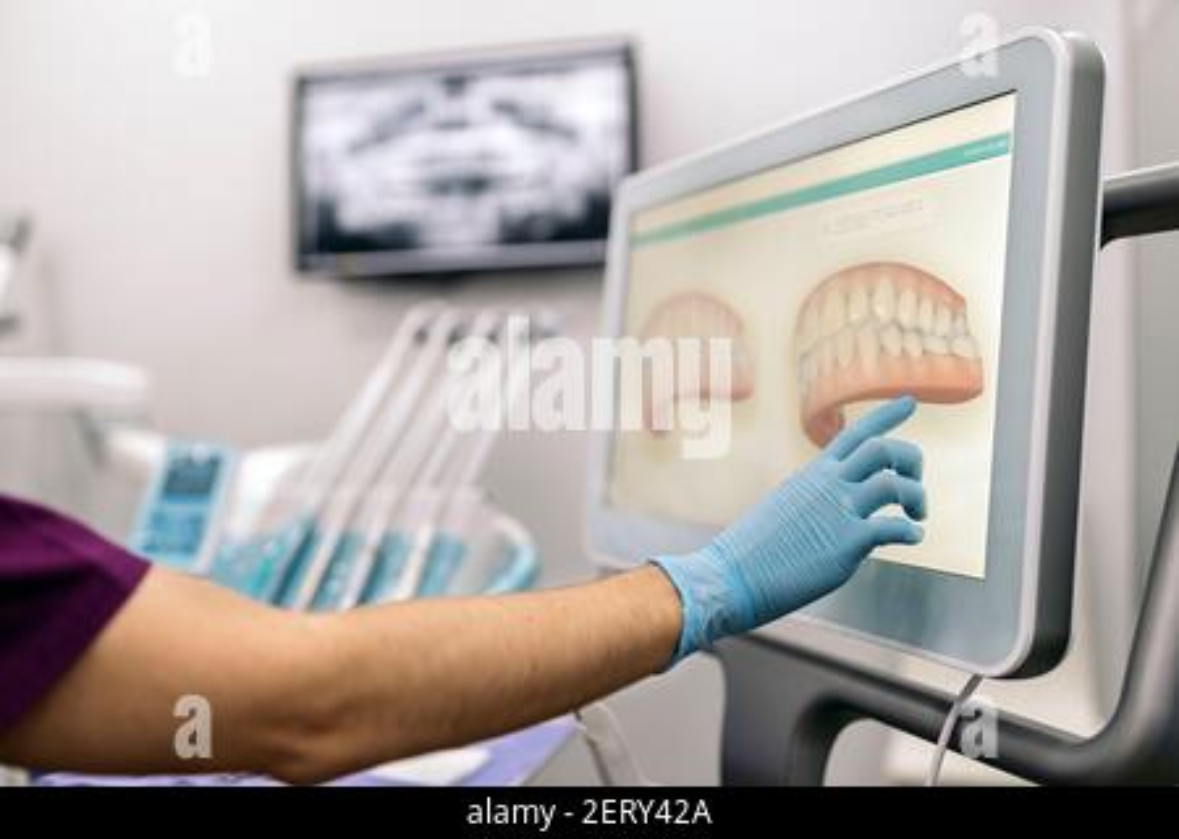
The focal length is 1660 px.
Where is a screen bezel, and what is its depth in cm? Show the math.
Location: (1023, 378)
Opposite edges: (928, 656), (939, 69)
Apparent size = √((939 − 928)² + (656 − 69)²) = 587 px
Physical size ≈ 32.4 cm
Distance = focal length × physical size ÷ apparent size = 1660 × 32.4 ÷ 587 = 91.6 cm
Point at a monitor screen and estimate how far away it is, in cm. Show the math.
Location: (837, 321)
Opposite edges: (664, 515), (1015, 95)
Apparent size = √((1015 − 664)² + (515 − 95)²) = 547 px
Physical size ≈ 34.6 cm
Distance = focal length × physical size ÷ apparent size = 1660 × 34.6 ÷ 547 = 105.0 cm
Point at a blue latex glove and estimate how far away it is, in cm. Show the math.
Location: (803, 533)
Opposite edges: (672, 662), (915, 447)
Apparent size = √((915 − 672)² + (662 − 447)²) = 324 px
Physical size ≈ 19.0 cm
Distance = focal length × physical size ÷ apparent size = 1660 × 19.0 ÷ 324 = 97.3 cm
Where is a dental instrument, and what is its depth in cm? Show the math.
Location: (373, 457)
Opposite edges: (294, 606), (454, 310)
Apparent size = √((454 − 294)² + (606 − 310)²) = 336 px
Physical size ≈ 36.8 cm
Distance = focal length × physical size ÷ apparent size = 1660 × 36.8 ÷ 336 = 181.8 cm
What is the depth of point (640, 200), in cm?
130.1
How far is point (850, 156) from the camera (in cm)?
104.9
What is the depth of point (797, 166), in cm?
109.6
